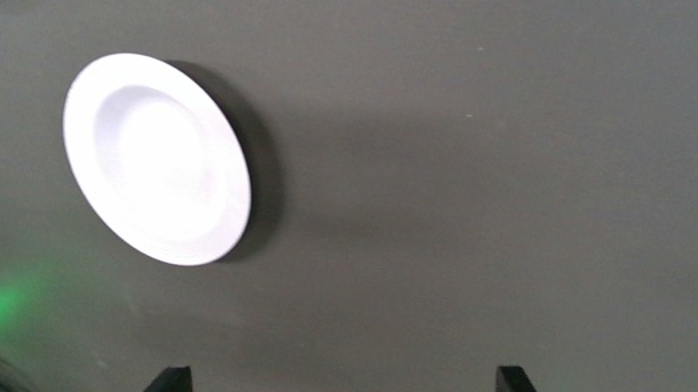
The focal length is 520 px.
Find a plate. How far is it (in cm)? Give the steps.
Location: (158, 160)
Edges: (90, 64), (223, 254)
Size in pixels = sqrt((223 - 90)^2 + (254 - 64)^2) = 232 px
Physical size ≈ 22.0 cm
Depth = focal length * physical size / size in pixels = 520 * 22.0 / 232 = 49.3 cm
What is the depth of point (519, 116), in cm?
40.5
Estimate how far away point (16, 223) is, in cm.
67.9
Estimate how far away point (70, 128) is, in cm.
52.6
